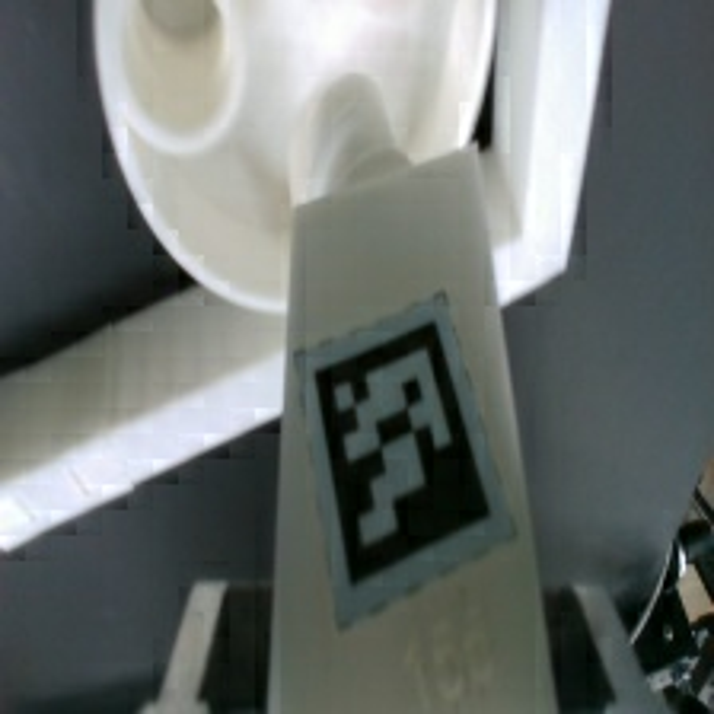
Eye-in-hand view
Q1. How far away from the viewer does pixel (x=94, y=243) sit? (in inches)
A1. 7.0 inches.

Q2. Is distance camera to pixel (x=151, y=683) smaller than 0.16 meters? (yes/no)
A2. No.

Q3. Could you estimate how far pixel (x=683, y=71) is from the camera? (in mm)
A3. 202 millimeters.

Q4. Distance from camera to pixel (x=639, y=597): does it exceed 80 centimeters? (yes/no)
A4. No.

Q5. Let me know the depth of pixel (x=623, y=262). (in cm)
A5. 24.8 centimeters.

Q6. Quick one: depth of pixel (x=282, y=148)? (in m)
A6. 0.168 meters.

